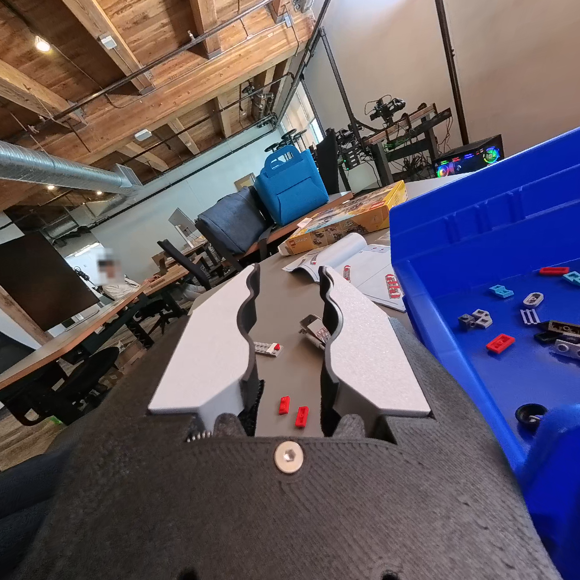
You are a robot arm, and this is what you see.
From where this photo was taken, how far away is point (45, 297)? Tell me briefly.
The depth is 6.2 ft.
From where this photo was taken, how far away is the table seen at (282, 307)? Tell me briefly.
The depth is 1.3 ft.
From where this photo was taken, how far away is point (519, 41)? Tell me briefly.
The depth is 6.2 ft.
